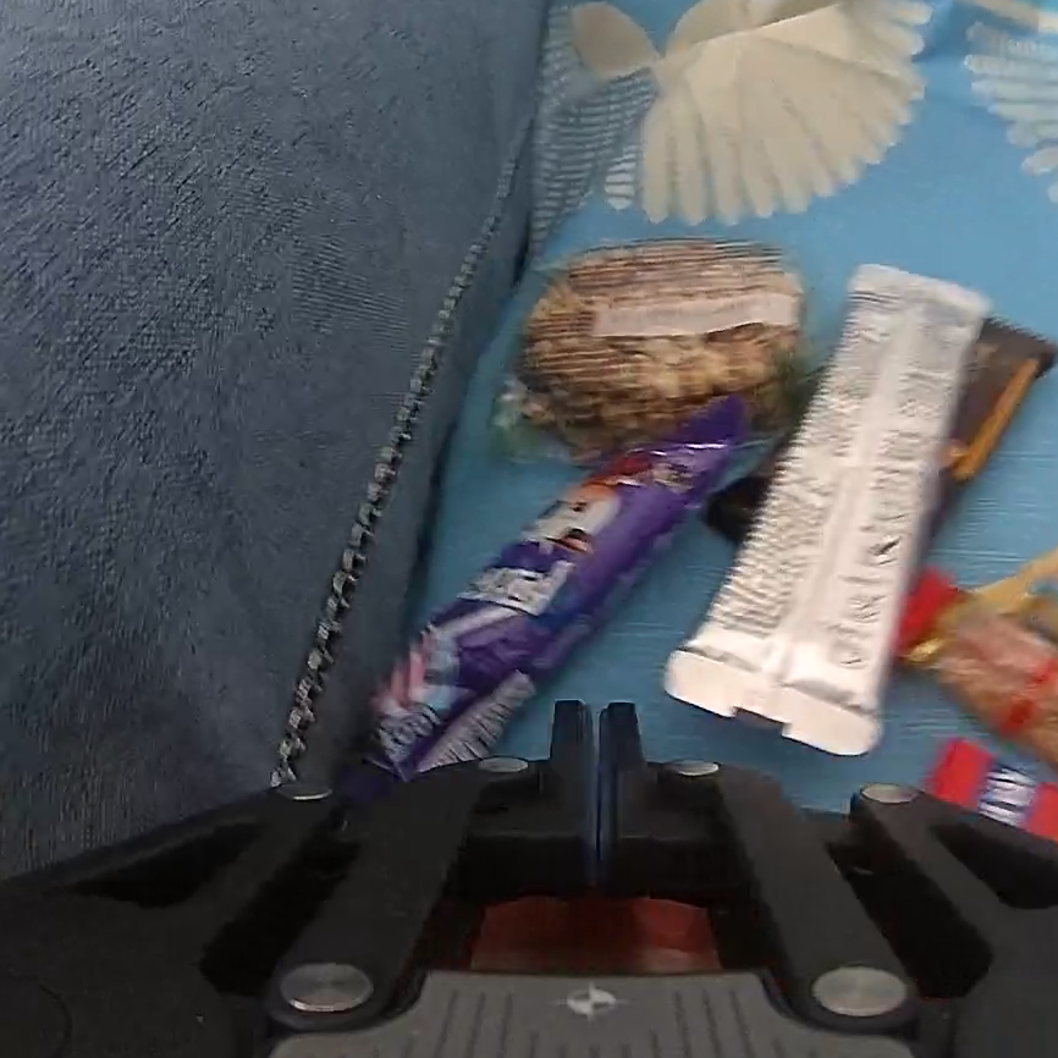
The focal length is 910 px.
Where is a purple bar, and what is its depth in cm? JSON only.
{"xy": [554, 582], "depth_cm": 17.2}
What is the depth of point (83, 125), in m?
0.101
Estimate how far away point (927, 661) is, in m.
0.174
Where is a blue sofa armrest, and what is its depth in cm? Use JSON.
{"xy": [76, 297], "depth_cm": 9.4}
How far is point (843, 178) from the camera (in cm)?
32.6
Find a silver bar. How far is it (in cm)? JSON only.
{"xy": [852, 521], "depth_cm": 18.3}
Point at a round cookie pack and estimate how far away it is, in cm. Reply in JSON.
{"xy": [662, 341], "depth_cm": 23.4}
